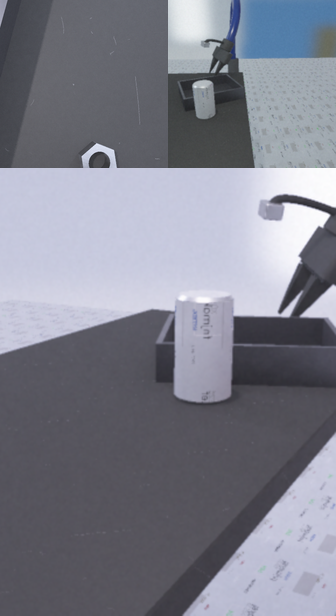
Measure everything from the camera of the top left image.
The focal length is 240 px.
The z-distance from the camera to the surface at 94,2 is 21 cm.
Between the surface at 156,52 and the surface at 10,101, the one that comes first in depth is the surface at 10,101.
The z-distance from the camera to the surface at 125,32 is 21 cm.
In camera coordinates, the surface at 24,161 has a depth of 18 cm.
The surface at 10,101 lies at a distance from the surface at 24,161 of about 5 cm.
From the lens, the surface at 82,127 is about 19 cm away.
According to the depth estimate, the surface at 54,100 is 19 cm from the camera.
